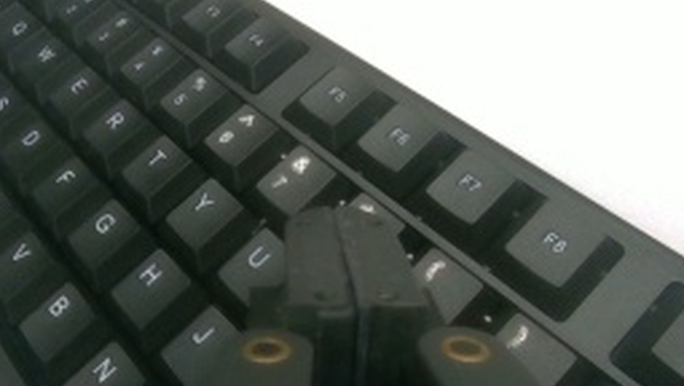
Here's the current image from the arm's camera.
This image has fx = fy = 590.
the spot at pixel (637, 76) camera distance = 15.8 centimetres
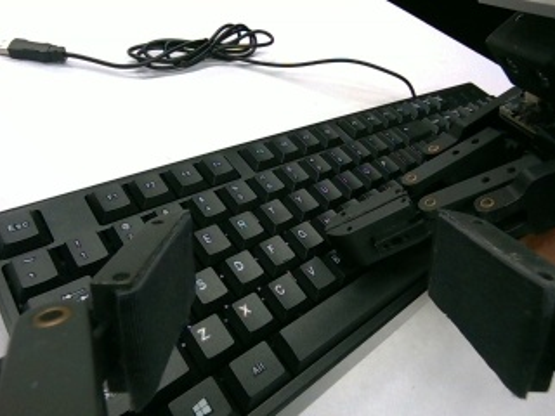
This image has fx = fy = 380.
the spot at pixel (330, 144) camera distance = 24.7 centimetres
